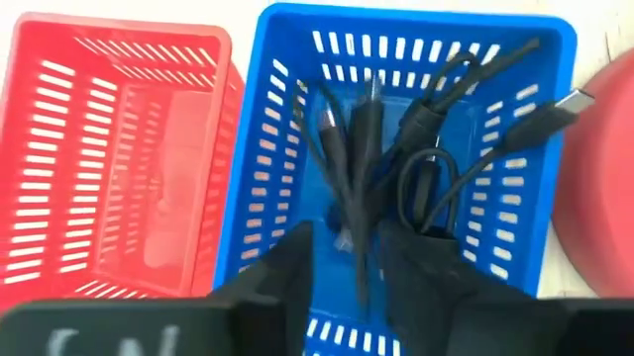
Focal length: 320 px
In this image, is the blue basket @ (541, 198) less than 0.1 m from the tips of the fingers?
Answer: yes
